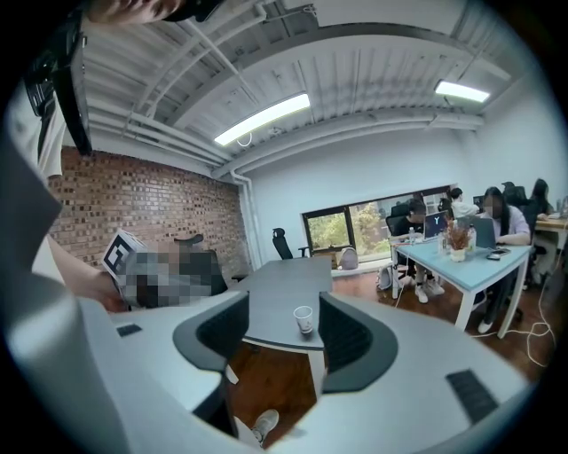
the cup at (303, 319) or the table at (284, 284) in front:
The cup
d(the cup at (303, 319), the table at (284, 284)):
0.54 m
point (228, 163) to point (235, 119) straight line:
0.79 m
